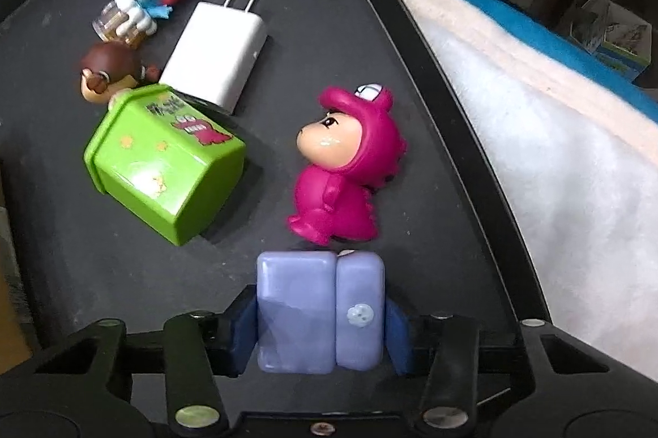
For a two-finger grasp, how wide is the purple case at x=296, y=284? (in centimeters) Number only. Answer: 2.3
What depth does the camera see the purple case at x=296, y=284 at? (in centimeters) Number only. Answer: 12.3
